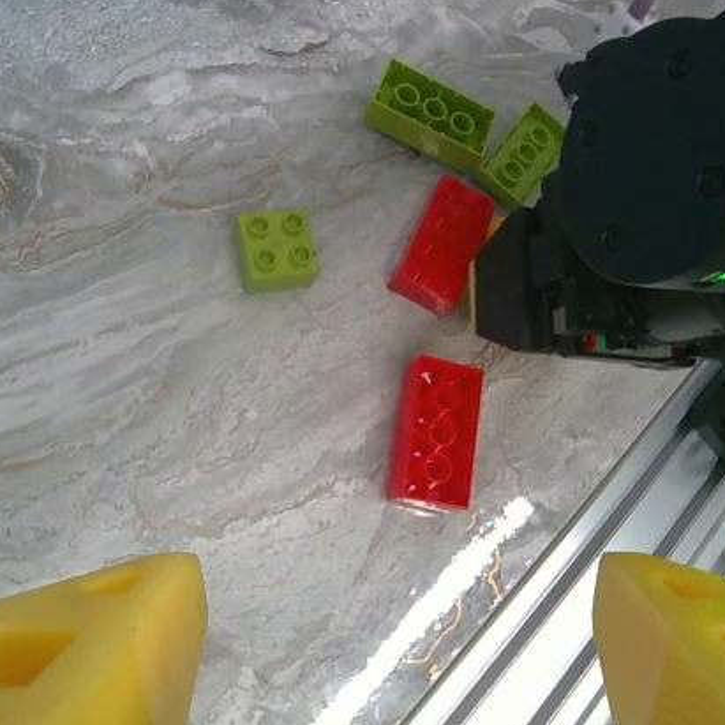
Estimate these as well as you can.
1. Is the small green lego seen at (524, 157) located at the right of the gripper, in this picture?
Yes.
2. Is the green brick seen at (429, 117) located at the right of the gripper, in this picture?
Yes.
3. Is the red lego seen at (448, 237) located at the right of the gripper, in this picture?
Yes.
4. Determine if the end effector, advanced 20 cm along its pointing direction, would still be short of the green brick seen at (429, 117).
Yes.
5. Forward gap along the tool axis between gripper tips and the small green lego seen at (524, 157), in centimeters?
Approx. 32.1 cm.
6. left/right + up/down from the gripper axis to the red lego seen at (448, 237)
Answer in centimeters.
Move 2.5 cm right and 3.3 cm down.
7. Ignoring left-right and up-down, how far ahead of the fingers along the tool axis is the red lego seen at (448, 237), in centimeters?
Close to 25.8 cm.
